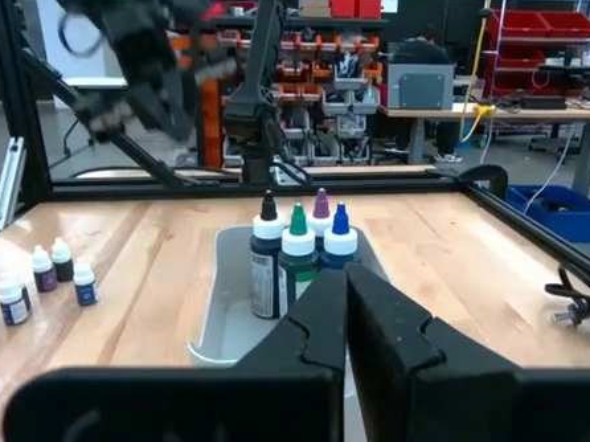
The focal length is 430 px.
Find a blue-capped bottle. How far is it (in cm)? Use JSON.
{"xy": [340, 236], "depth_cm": 34.7}
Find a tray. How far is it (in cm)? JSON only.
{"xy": [237, 330], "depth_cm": 38.4}
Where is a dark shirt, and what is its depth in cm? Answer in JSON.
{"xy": [420, 52], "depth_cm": 240.4}
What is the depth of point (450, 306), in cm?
43.0
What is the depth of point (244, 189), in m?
0.73
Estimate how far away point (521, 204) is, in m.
2.58
